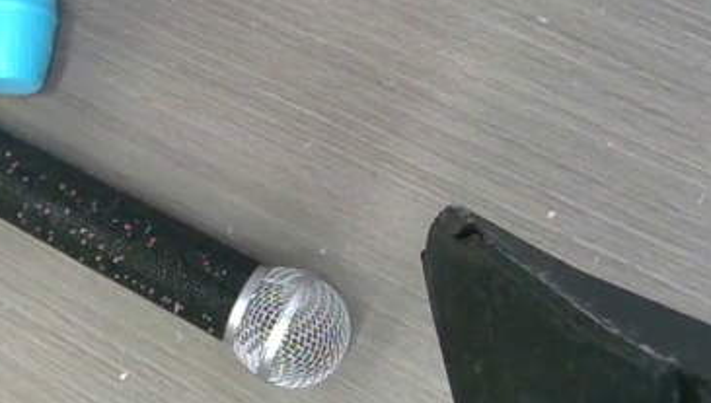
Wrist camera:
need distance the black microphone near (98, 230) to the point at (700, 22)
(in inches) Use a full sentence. The distance from the black microphone near (98, 230) to the point at (700, 22) is 11.3 inches.
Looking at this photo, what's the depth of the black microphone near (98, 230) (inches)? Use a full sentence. The camera is separated from the black microphone near (98, 230) by 14.6 inches.
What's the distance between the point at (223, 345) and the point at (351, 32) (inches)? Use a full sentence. A straight line from the point at (223, 345) to the point at (351, 32) would be 6.4 inches long.
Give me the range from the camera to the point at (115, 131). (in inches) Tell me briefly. The point at (115, 131) sits 16.2 inches from the camera.
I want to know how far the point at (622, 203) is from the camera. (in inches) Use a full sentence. The point at (622, 203) has a depth from the camera of 15.8 inches.
